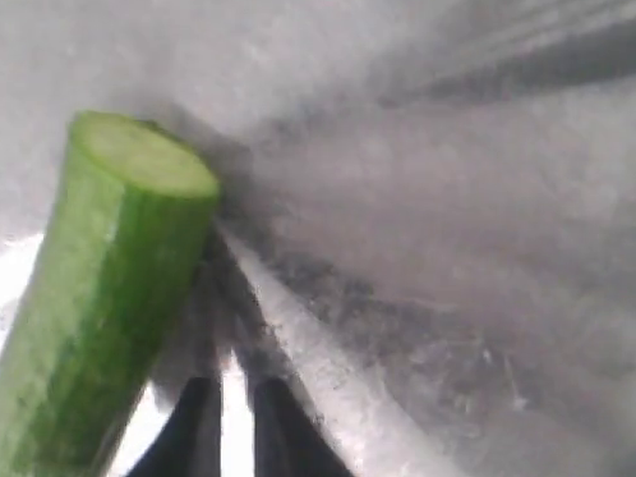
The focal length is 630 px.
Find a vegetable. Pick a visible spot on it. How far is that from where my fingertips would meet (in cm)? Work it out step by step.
Where the fingertips would meet: pixel (237, 424), depth ≈ 12.0 cm
Vegetable: pixel (136, 202), depth ≈ 8.2 cm
Ahead = object depth - fingertip depth = 8.2 - 12.0 = -3.8 cm
Right of the fingertips ≈ -1.4 cm
Down from the fingertips ≈ -3.9 cm
Distance = sqrt(ahead^2 + right^2 + down^2) = sqrt((-3.8)^2 + (-1.4)^2 + (-3.9)^2) = 5.6 cm
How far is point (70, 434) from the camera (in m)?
0.092
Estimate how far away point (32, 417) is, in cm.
9.2
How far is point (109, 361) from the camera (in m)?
0.089
